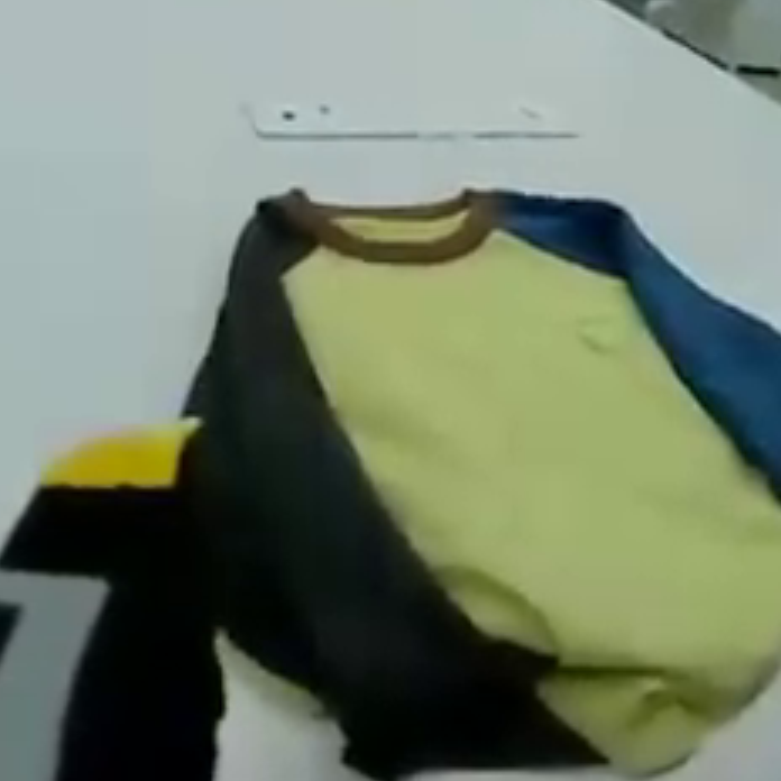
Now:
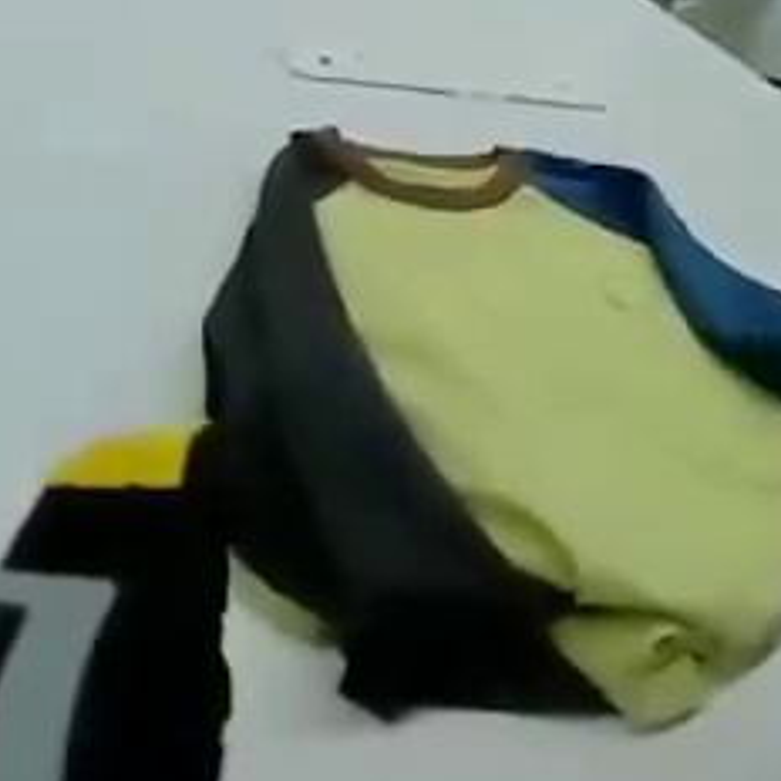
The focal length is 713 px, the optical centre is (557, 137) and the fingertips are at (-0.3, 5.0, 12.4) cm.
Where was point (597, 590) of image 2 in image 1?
[579, 653]
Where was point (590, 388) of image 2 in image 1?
[569, 441]
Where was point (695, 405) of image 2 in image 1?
[676, 449]
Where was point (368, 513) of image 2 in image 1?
[345, 594]
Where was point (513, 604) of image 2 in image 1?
[495, 673]
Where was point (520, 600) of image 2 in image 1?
[502, 669]
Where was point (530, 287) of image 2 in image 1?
[504, 340]
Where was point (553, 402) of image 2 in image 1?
[531, 459]
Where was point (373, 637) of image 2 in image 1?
[366, 714]
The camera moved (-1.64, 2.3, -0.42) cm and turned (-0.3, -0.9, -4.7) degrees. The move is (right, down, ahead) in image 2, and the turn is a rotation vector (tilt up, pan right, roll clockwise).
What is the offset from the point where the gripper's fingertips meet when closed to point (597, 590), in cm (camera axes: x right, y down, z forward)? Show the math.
Match in image 1: (579, 653)
Lens distortion: too large to triangulate
Depth by eye ≈ 18.6 cm
Right of the camera ≈ 1.2 cm
Down from the camera ≈ 13.9 cm
Offset = (right, down, depth) − fingertips = (1.2, 13.9, 18.6) − (-0.3, 5.0, 12.4) = (1.5, 8.9, 6.2) cm
Between the fingers? no
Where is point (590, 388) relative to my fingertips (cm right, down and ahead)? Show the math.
Match in image 1: (569, 441)
Lens distortion: too large to triangulate
Depth by eye ≈ 30.7 cm
Right of the camera ≈ 1.5 cm
Down from the camera ≈ 11.3 cm
Offset = (right, down, depth) − fingertips = (1.5, 11.3, 30.7) − (-0.3, 5.0, 12.4) = (1.8, 6.3, 18.3) cm
Between the fingers? no
